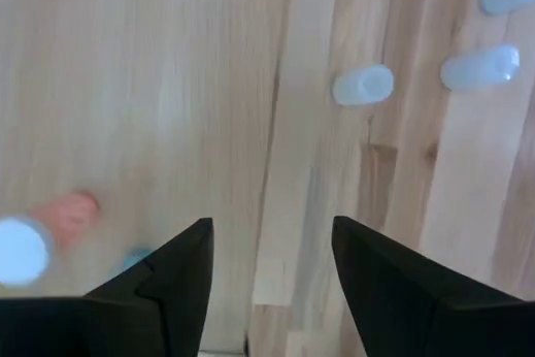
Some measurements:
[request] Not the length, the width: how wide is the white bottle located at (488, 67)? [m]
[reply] 0.029 m, roughly.
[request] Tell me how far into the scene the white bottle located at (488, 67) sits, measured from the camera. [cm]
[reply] The depth is 27.6 cm.
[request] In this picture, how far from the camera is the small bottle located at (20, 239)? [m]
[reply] Depth: 0.126 m.
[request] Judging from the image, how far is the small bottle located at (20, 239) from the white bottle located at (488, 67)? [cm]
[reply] Around 34.6 cm, point to point.
